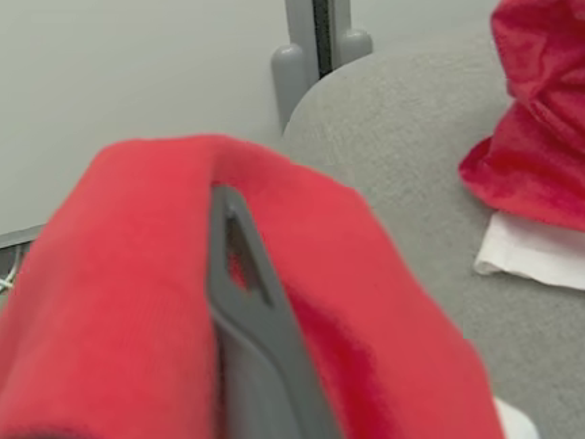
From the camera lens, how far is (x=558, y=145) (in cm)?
30.4

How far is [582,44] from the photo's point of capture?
0.905 ft

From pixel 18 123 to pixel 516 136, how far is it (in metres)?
0.593

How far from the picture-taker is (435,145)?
0.385 meters

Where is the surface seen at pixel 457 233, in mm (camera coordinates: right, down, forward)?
(77, 6, 331)

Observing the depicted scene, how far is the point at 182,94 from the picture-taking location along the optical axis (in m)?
0.766

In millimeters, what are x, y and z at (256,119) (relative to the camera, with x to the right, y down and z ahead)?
(-46, -124, 817)

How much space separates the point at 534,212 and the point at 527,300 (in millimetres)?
38

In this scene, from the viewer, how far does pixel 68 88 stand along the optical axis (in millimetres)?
720

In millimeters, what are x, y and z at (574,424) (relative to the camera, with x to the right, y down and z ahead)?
(98, 71, 251)

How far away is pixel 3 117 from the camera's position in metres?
0.717

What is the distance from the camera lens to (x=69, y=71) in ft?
2.322

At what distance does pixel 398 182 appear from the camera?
37.5cm

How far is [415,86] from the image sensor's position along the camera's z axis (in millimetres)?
441
